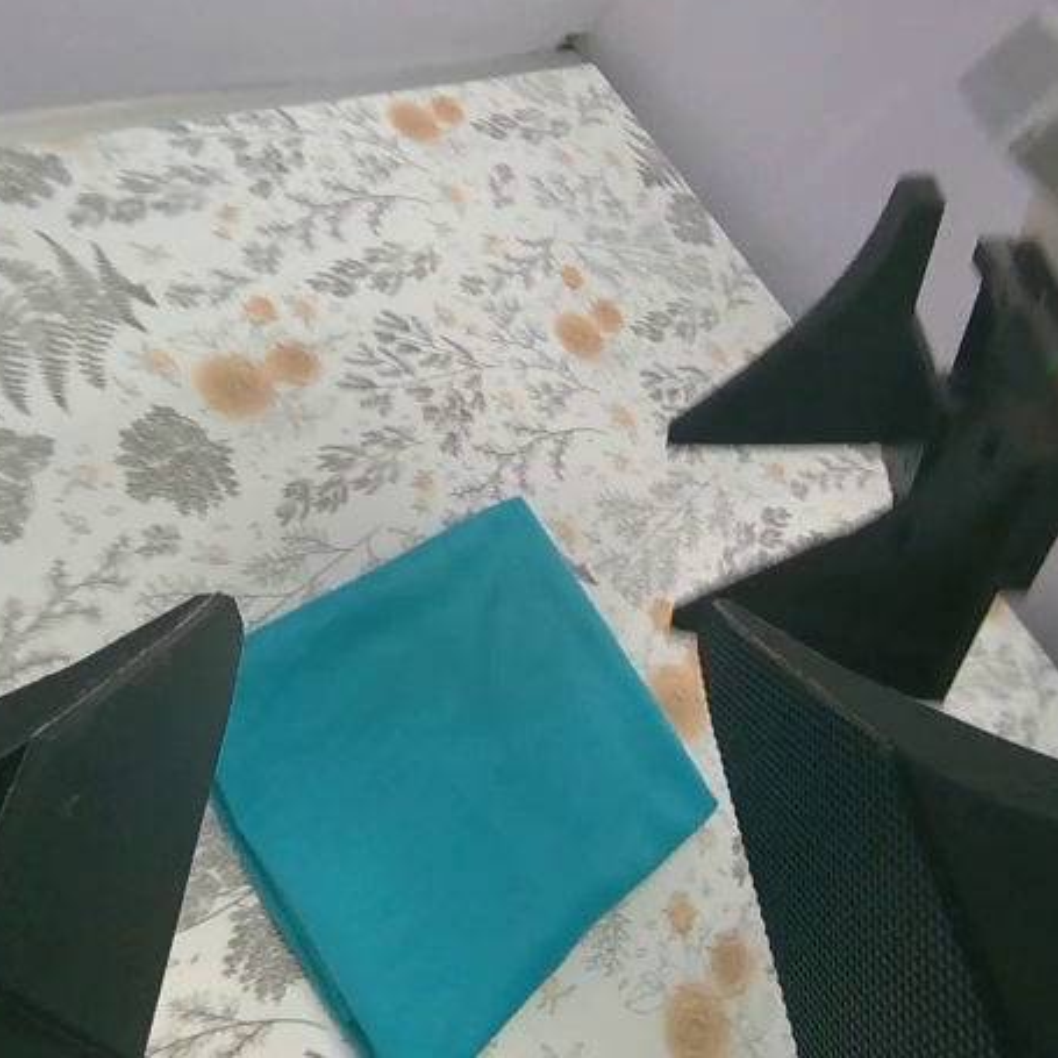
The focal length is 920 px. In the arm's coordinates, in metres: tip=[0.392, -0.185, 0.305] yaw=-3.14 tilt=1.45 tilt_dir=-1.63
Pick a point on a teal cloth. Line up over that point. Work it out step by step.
Teal cloth: at (454, 773)
Where the gripper would land: (129, 881)
Error right in the image ≈ 0.138 m
Error up in the image ≈ 0.059 m
Image right, in the arm's axes = (cos(yaw), sin(yaw)) = (cos(-3.14), sin(-3.14)) = (-1.000, -0.002)
Image up, in the arm's axes = (-sin(yaw), cos(yaw)) = (0.002, -1.000)
Move = error right * image right + error up * image up = 0.138 * (-1.000, -0.002) + 0.059 * (0.002, -1.000) = (-0.138, -0.059) m
New position = tip + move = (0.392, -0.185) + (-0.138, -0.059) = (0.254, -0.244) m
Distance to move = sqrt((-0.138)^2 + (-0.059)^2) = 0.150 m
Lined up before the move (within 0.02 m)? 0.150 >= 0.02, so no
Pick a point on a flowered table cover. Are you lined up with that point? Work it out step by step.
Flowered table cover: at (77, 384)
Where the gripper would land: (129, 881)
Error right in the image ≈ -0.071 m
Error up in the image ≈ 0.226 m
Image right, in the arm's axes = (cos(yaw), sin(yaw)) = (cos(-3.14), sin(-3.14)) = (-1.000, -0.002)
Image up, in the arm's axes = (-sin(yaw), cos(yaw)) = (0.002, -1.000)
Move = error right * image right + error up * image up = -0.071 * (-1.000, -0.002) + 0.226 * (0.002, -1.000) = (0.071, -0.226) m
New position = tip + move = (0.392, -0.185) + (0.071, -0.226) = (0.463, -0.411) m
Distance to move = sqrt(0.071^2 + (-0.226)^2) = 0.237 m
Lined up (within 0.02 m)? 0.237 >= 0.02, so no
